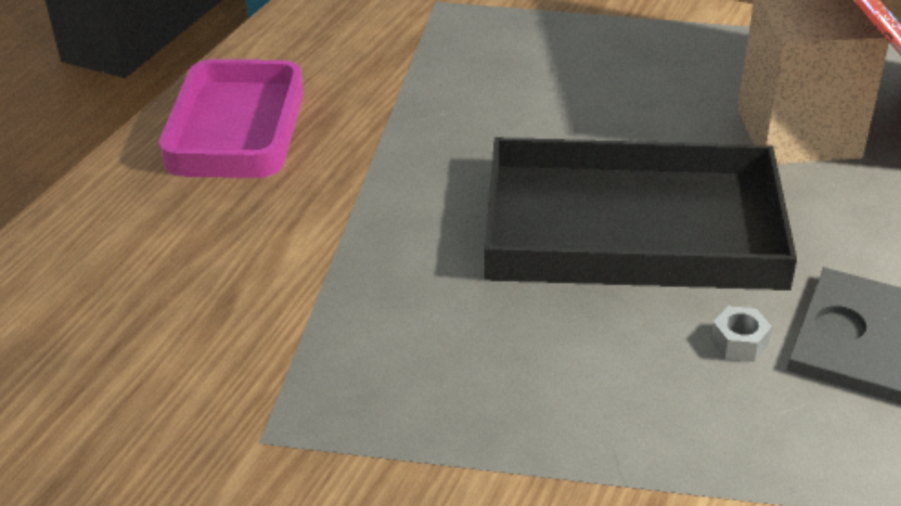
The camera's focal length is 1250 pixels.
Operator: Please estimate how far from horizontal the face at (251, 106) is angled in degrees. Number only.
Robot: 0
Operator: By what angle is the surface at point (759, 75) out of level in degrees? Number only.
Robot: 90
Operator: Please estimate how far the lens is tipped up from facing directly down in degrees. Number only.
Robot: 50
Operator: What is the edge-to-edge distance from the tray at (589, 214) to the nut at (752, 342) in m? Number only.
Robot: 0.037
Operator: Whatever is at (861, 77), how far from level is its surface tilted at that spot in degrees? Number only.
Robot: 90
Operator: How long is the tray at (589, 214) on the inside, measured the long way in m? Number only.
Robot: 0.201
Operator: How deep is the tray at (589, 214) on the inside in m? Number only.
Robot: 0.024
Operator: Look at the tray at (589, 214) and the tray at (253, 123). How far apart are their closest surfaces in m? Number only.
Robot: 0.161
